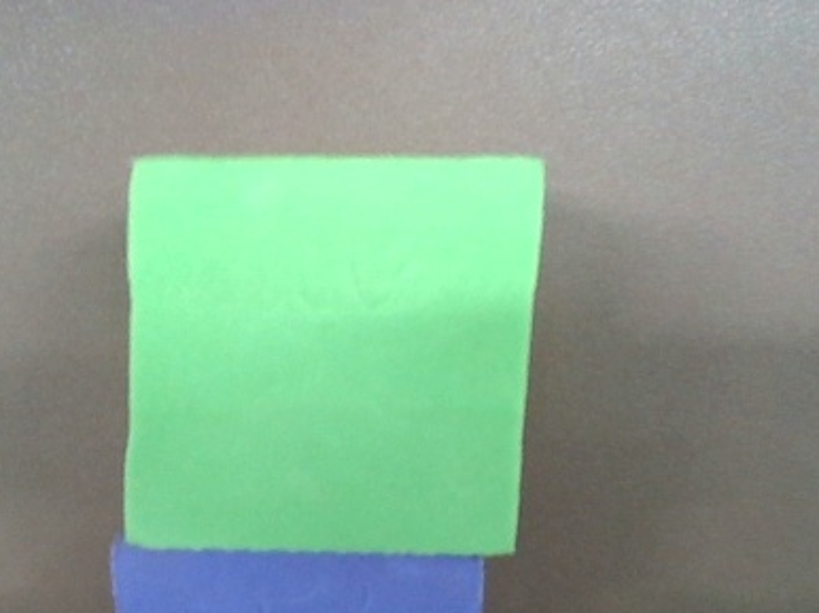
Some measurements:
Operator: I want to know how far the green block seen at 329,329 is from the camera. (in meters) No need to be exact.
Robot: 0.12 meters
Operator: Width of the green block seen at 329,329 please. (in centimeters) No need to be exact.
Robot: 6 centimeters
